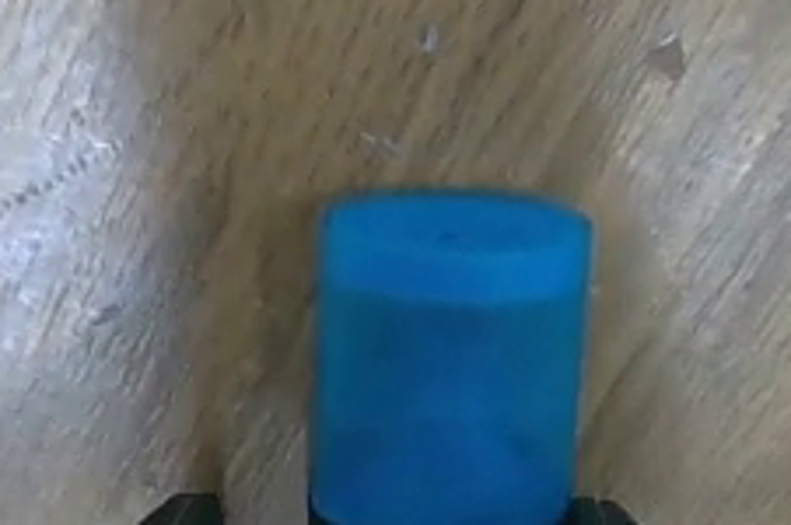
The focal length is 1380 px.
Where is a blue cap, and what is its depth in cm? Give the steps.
Location: (456, 292)
Edge pixels: (319, 361), (578, 375)
Size in the image = sqrt((578 - 319)^2 + (375 - 361)^2) = 259 px
Actual size ≈ 2.5 cm
Depth = focal length * actual size / size in the image = 1380 * 2.5 / 259 = 13.3 cm
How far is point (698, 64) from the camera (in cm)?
13.4
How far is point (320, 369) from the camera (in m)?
0.137
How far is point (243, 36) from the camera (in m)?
0.132
